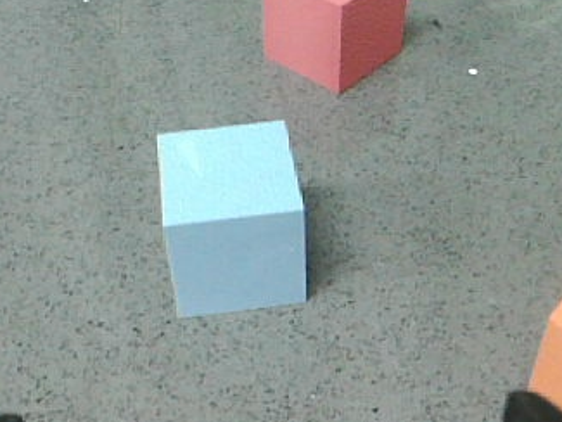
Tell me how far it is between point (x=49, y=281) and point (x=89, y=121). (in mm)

121 mm

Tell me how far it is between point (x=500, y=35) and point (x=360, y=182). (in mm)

164 mm

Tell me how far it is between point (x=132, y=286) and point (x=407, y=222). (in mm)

141 mm

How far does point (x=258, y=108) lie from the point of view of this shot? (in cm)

50.0 cm

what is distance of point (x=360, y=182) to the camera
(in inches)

17.8 in

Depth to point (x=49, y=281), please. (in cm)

40.8 cm

